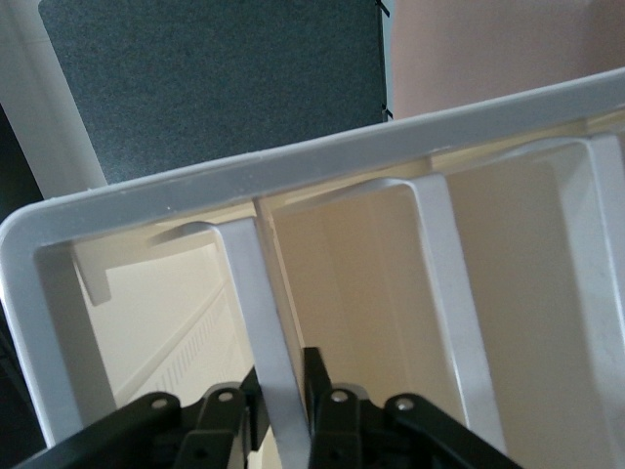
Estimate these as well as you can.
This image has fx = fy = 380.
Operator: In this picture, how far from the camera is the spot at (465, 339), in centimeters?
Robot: 13.8 cm
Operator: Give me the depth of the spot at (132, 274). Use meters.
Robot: 0.189 m
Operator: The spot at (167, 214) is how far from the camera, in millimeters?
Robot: 115 mm
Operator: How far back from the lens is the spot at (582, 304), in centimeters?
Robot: 16.4 cm
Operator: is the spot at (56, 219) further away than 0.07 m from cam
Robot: yes
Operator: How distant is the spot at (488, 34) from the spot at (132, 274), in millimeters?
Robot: 342 mm
